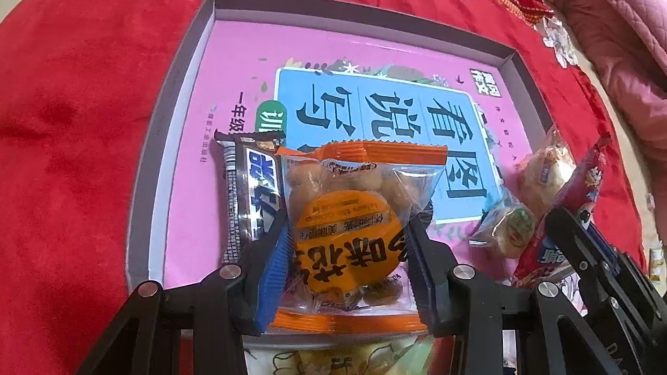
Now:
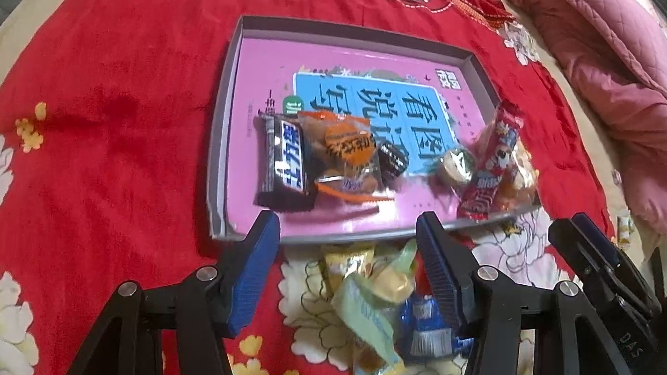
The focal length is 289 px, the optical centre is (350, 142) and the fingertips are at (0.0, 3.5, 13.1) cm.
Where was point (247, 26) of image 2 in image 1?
[221, 5]
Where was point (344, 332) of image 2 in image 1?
out of view
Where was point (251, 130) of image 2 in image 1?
[207, 153]
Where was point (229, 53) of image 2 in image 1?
[186, 39]
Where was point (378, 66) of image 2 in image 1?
[396, 61]
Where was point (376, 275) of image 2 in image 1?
out of view
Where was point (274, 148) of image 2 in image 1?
[237, 190]
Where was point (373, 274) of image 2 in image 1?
out of view
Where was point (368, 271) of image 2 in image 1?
[362, 373]
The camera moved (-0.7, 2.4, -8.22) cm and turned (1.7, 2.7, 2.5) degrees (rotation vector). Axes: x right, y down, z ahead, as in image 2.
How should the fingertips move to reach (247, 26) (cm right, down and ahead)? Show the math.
Match in image 1: (221, 5)
Lens distortion: too large to triangulate
Estimated depth ≈ 27.7 cm
Right of the camera ≈ -11.0 cm
Down from the camera ≈ -12.4 cm
From the fingertips = (right, down, depth) − fingertips = (-11.0, -12.4, 27.7) − (0.0, 3.5, 13.1) = (-11.0, -15.9, 14.6) cm
Is that point where the fingertips would close? no
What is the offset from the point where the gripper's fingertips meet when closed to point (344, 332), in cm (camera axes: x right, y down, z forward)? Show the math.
Match in image 1: out of view, so can't triangulate
Estimated depth ≈ 17.3 cm
Right of the camera ≈ -0.4 cm
Down from the camera ≈ 13.5 cm
From the fingertips = (right, down, depth) − fingertips = (-0.4, 13.5, 17.3) − (0.0, 3.5, 13.1) = (-0.4, 10.0, 4.2) cm
Is that point where the fingertips would close? no
